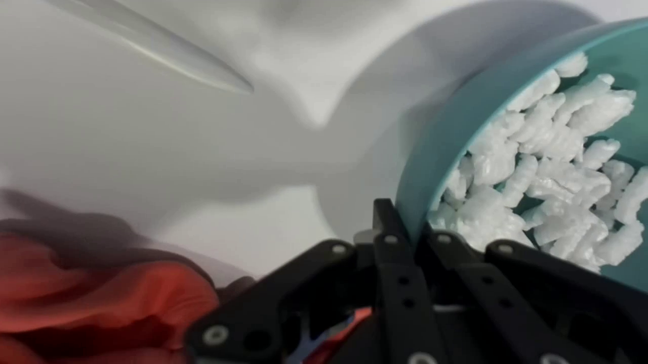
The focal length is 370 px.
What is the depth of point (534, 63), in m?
0.12
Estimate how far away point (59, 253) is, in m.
0.23
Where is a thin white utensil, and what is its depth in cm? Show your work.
Pixel: (187, 58)
Endpoints: (144, 53), (159, 24)
Size in pixels = √((159 - 144)² + (53 - 24)²) = 33 px
Real size ≈ 1.5 cm
Depth = focal length × real size / size in pixels = 370 × 1.5 / 33 = 16.8 cm
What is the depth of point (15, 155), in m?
0.20
